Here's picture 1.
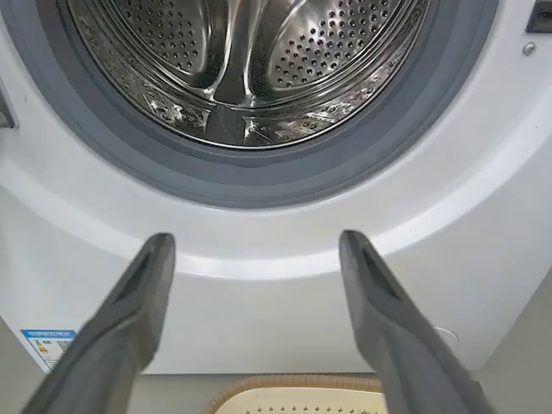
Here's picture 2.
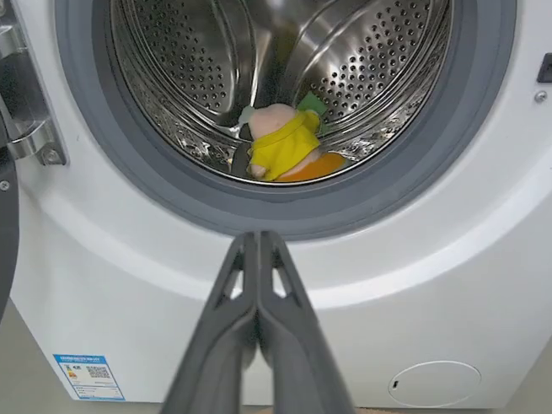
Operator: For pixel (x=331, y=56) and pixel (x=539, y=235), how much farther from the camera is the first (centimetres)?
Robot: About 29.2 cm.
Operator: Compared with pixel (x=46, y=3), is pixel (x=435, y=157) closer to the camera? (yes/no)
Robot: No.
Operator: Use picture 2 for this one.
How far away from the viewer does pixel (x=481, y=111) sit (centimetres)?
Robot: Close to 33.2 cm.
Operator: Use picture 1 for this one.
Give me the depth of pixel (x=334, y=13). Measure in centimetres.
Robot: Approximately 62.5 cm.
